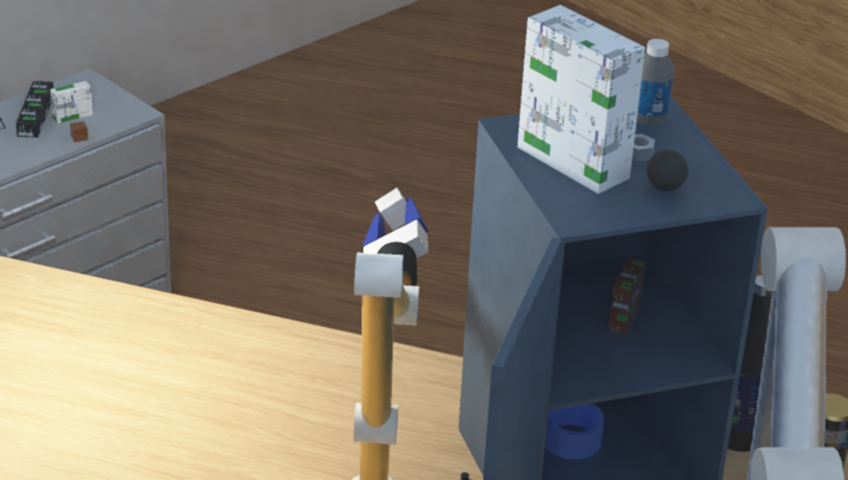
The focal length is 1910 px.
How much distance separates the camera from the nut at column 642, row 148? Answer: about 2.63m
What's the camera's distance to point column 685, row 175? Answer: about 2.56m
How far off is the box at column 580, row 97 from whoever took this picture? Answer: about 2.53m
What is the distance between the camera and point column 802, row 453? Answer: about 2.27m
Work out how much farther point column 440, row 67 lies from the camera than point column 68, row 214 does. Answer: about 1.44m
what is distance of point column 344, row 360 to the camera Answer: about 3.17m
